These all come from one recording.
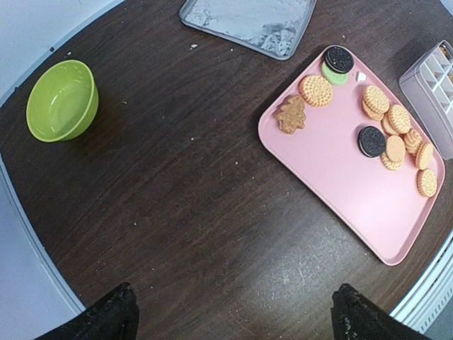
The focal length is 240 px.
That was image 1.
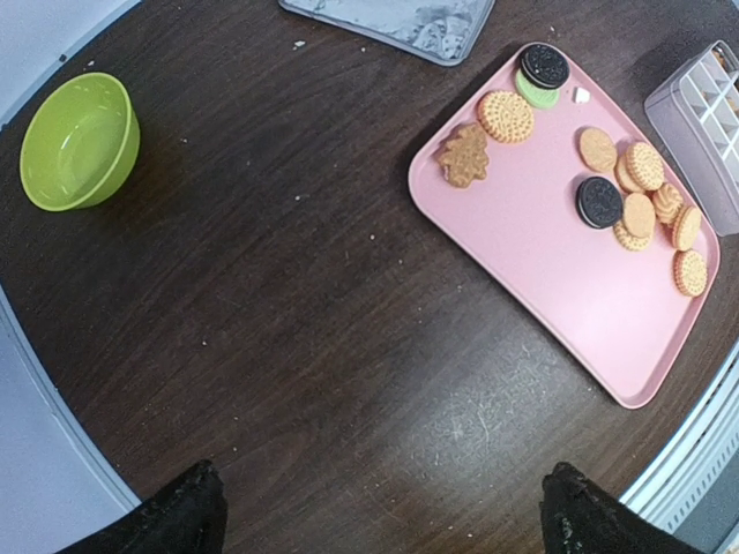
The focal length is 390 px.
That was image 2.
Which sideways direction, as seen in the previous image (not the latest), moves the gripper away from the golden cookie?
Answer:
left
